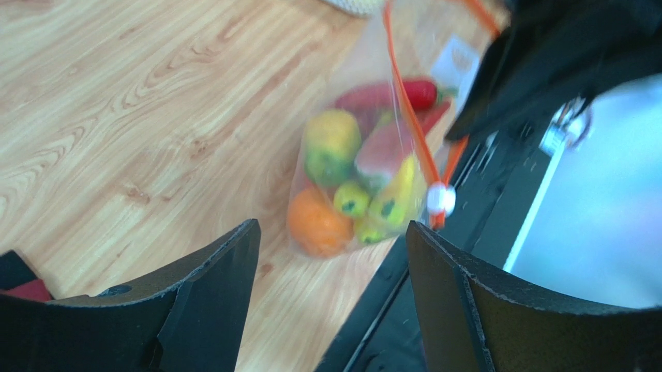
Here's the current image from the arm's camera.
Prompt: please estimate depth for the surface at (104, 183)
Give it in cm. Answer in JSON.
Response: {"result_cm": 37.5}

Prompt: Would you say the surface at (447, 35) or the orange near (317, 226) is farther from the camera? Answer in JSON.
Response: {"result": "surface at (447, 35)"}

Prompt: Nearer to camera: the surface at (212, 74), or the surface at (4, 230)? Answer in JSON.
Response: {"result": "surface at (4, 230)"}

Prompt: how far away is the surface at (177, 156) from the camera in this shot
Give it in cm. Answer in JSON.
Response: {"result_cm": 40.5}

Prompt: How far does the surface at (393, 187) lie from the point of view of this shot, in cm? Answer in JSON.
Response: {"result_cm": 26.5}

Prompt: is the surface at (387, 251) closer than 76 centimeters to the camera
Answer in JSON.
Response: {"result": true}

